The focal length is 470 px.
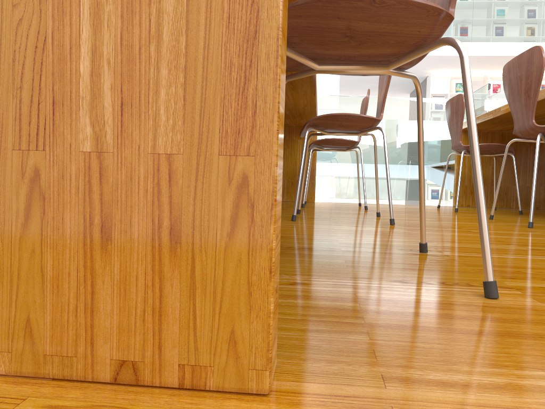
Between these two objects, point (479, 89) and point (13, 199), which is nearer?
point (13, 199)

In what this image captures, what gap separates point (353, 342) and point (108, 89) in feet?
0.98

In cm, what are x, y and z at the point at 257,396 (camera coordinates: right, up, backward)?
(-1, -13, -32)

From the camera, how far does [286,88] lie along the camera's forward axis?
209 cm

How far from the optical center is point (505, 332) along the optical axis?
48 cm

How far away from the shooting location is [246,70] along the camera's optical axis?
0.31 metres

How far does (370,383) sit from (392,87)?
35.9ft

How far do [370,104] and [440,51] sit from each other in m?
5.17

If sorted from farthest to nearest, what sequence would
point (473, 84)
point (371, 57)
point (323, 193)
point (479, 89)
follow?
point (473, 84), point (479, 89), point (323, 193), point (371, 57)

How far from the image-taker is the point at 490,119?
2.82 m

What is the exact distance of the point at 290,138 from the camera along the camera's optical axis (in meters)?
3.43

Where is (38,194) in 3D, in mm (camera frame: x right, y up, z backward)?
(-162, 7, -327)

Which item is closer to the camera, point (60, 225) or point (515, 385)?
point (60, 225)

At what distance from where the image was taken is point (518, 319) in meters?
0.52

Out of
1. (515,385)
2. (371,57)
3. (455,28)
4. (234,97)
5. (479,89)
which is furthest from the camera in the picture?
(455,28)

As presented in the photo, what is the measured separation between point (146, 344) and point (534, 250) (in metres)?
1.08

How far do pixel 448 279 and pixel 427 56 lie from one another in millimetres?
8033

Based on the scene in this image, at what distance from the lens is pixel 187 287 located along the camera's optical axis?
12.6 inches

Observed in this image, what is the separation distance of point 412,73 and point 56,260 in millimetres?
782

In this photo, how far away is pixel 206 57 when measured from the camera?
0.31m

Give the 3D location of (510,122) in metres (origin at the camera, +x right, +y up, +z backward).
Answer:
(1.48, 0.51, -2.95)

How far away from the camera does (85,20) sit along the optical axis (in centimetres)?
32

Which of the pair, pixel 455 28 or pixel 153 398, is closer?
pixel 153 398
